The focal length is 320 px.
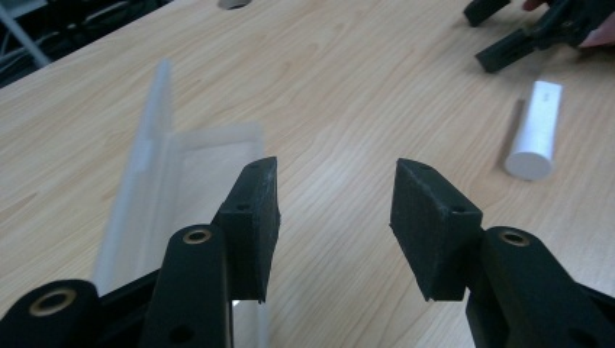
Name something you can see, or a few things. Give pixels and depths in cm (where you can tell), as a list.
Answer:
- case (155,174)
- short white cylinder (534,131): 21.6 cm

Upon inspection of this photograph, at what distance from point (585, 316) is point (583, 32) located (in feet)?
0.90

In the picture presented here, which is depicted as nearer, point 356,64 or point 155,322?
point 155,322

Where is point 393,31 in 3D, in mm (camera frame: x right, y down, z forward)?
(96, -160, 350)

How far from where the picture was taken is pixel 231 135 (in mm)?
277

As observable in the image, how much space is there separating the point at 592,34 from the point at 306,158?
245 millimetres

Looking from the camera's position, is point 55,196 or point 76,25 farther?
point 76,25

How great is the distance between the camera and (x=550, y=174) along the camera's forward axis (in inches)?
8.72

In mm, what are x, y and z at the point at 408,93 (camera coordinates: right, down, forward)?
(92, -74, 287)

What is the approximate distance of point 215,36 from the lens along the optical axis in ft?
1.25

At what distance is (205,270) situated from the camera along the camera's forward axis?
0.199ft

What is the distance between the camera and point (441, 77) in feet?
0.97

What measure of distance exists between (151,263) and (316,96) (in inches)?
7.67

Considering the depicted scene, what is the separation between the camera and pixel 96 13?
1627mm

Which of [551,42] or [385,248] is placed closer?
[385,248]

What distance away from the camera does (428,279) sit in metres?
0.08

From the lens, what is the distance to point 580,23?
231 mm

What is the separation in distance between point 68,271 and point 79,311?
212 mm
